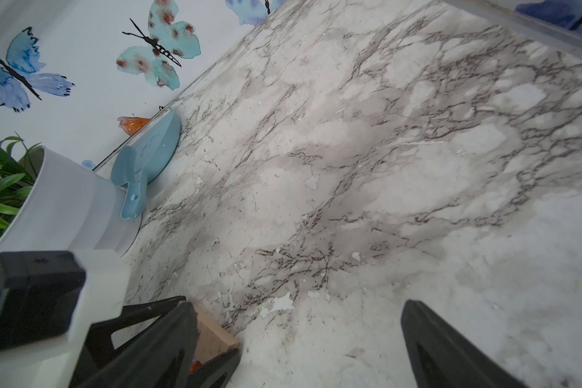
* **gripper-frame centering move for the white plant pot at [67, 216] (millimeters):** 245 left; 38 down
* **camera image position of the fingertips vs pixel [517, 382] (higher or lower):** higher
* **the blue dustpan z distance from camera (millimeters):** 320
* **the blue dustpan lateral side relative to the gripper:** left
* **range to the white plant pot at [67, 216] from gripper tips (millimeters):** 281
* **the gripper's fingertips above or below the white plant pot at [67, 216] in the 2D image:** below
